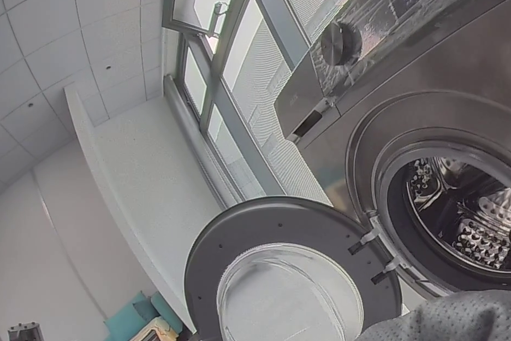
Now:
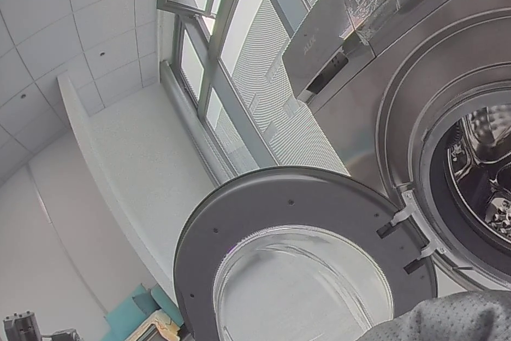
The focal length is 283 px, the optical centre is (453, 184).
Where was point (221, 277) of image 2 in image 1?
[224, 284]
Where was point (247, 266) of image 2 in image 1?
[245, 276]
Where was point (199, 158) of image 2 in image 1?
[200, 169]
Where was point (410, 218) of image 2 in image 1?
[377, 239]
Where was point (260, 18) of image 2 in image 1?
[258, 41]
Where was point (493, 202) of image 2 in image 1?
[462, 222]
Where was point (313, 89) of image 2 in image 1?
[298, 133]
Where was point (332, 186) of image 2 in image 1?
[311, 212]
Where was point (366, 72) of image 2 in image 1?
[335, 126]
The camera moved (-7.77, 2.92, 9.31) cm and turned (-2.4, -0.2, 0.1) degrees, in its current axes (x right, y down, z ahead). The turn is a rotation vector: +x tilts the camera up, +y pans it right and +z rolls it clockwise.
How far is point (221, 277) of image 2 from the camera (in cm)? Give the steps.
Same point in image 1: (224, 284)
Lens distortion: too large to triangulate
Estimated depth ≈ 34.5 cm
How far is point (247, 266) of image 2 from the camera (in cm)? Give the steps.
Same point in image 1: (245, 276)
Lens distortion: too large to triangulate
Estimated depth ≈ 35.4 cm
